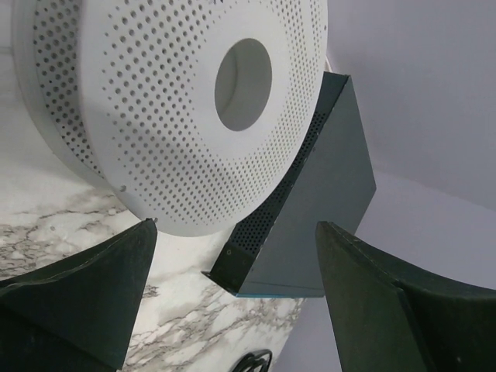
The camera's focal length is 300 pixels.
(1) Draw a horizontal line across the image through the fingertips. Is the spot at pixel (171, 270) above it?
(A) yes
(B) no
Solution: B
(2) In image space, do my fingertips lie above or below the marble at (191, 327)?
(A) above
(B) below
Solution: A
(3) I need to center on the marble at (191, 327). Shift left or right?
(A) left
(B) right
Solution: A
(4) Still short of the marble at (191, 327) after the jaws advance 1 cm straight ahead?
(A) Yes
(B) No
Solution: A
